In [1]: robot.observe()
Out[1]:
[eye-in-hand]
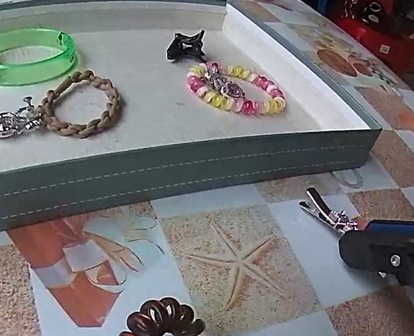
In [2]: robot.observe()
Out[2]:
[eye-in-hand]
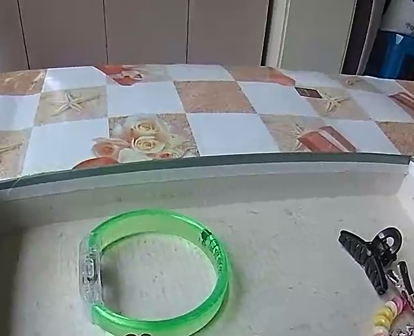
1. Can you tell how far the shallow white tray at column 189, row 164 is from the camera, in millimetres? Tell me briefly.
Around 223 mm.
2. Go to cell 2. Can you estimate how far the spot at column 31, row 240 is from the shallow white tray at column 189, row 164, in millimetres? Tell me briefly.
About 99 mm apart.
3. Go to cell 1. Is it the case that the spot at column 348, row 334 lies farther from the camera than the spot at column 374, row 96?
Nope
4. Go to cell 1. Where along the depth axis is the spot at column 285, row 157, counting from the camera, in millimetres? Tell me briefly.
About 219 mm.
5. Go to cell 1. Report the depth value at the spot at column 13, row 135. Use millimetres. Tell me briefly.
I'd estimate 199 mm.
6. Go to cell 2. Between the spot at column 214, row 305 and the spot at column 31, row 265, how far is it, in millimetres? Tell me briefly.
About 99 mm, straight-line.
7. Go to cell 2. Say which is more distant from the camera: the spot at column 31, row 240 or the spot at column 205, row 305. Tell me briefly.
It would be the spot at column 31, row 240.
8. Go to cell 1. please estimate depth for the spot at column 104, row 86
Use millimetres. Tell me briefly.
The depth is 248 mm.
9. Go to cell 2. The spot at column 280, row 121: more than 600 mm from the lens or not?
Nope
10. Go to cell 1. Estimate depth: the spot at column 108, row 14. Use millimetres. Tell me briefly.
325 mm.
